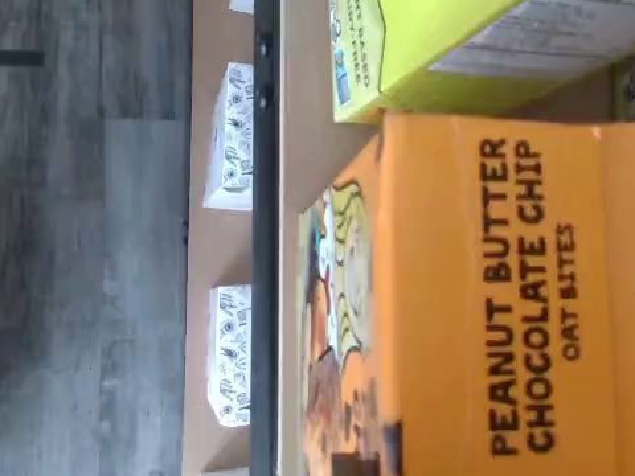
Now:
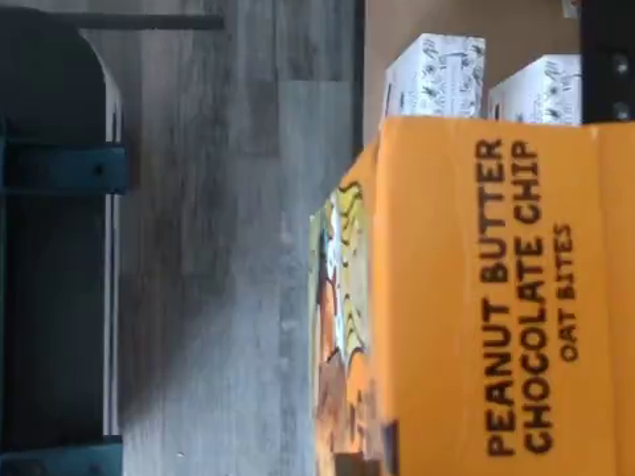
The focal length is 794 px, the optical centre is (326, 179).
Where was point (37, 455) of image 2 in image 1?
out of view
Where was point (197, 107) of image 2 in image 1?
[12, 148]
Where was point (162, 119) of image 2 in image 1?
out of view
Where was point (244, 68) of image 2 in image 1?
[65, 105]
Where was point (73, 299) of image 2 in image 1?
out of view
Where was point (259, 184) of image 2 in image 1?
[81, 230]
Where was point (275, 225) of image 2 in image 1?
[98, 274]
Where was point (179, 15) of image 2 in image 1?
out of view
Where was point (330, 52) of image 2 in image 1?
[161, 90]
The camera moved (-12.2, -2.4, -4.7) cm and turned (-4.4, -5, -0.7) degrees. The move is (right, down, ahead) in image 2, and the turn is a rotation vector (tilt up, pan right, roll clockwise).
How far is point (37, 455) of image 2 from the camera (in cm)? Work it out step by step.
Same point in image 1: out of view, so can't triangulate
Depth ≈ 61.2 cm
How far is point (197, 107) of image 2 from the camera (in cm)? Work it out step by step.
Same point in image 1: (12, 148)
Lens distortion: small
With the camera's turn undone = (12, 148) rotated by (4.4, 5, 0.7) degrees = (89, 85)
Parallax in x = 89 − 197 = -108 px
Pixels from centre = 89 − 326 = -237 px
Depth = (focal length × move right − pixels from centre × move ahead) / parallax = (794 × (-12.2) − (-237) × (-4.7)) / (-108) = (-9686.8 − 1113.9) / (-108) = -10800.7 / (-108) = 100.0 cm
